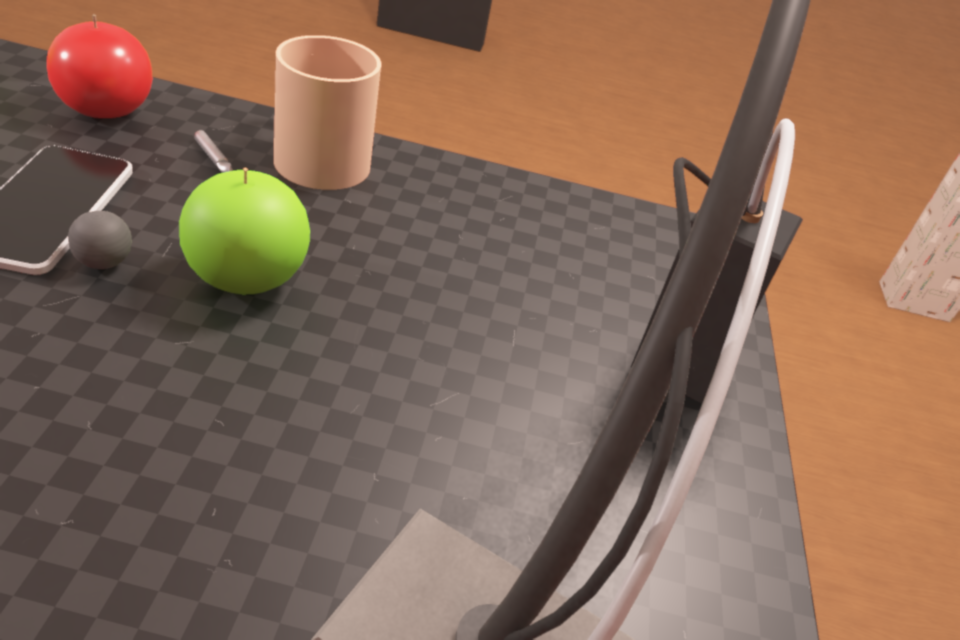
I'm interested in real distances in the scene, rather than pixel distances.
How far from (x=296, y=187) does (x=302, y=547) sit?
33.5 cm

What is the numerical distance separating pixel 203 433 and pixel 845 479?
1.282 m

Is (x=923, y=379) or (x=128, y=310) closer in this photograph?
(x=128, y=310)

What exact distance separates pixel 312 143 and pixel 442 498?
0.319 meters

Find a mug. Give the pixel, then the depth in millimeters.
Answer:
[325, 111], 628 millimeters

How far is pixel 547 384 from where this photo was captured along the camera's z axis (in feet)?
1.793

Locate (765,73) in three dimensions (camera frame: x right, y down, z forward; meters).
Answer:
(0.090, -0.078, 0.263)

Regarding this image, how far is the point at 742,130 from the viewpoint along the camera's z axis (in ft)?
0.837

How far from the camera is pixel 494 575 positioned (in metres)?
0.331

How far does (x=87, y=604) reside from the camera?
381 millimetres

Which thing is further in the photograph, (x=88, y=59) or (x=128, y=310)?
(x=88, y=59)

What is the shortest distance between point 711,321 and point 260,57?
6.681 ft

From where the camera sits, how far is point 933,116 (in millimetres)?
2850

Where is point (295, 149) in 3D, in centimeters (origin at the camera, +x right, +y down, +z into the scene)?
(-14.5, -13.4, 65.3)

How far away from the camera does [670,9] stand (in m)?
3.210

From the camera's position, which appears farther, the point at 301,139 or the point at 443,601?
the point at 301,139

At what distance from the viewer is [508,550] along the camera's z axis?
1.456 ft

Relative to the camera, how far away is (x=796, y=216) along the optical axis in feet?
1.695
